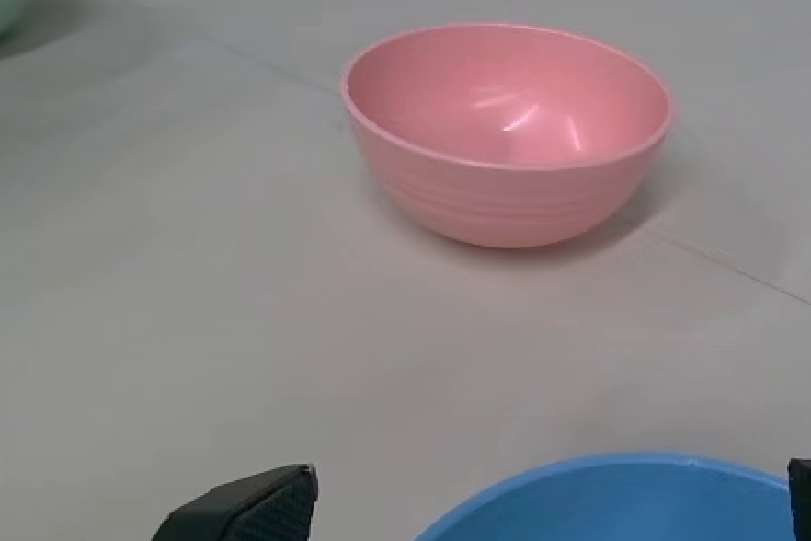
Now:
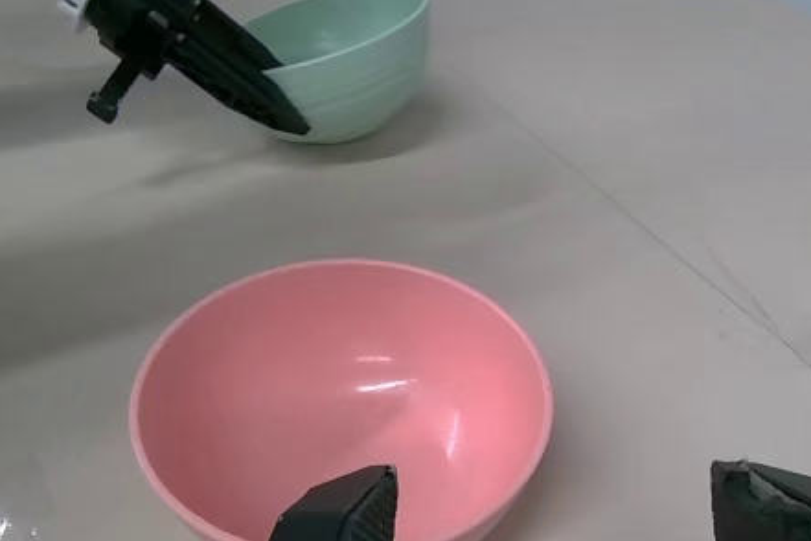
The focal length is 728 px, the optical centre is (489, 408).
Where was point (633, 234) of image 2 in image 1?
[259, 87]
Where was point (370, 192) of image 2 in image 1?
out of view
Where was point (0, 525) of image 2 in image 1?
out of view
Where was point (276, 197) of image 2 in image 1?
out of view
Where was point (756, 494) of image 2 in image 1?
on the gripper
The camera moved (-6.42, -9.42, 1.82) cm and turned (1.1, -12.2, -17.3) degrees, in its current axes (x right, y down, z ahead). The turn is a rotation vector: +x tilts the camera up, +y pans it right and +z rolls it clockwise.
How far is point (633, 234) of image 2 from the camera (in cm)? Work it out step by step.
Same point in image 1: (259, 87)
Lens distortion: small
With the camera's turn undone = (259, 87) rotated by (-1.1, 12.2, 17.3) degrees = (518, 83)
Shift in y = 83 - 234 = -151 px
Pixels from centre = 83 - 408 = -325 px
Depth = (focal length × move down - pixels from centre × move ahead) / shift = (728 × (-9.42) - (-325) × 1.82) / (-151) = (-6857.76 - (-591.5)) / (-151) = -6266.26 / (-151) = 41.5 cm
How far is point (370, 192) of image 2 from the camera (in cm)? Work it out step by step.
Same point in image 1: out of view, so can't triangulate
Estimated depth ≈ 40.6 cm
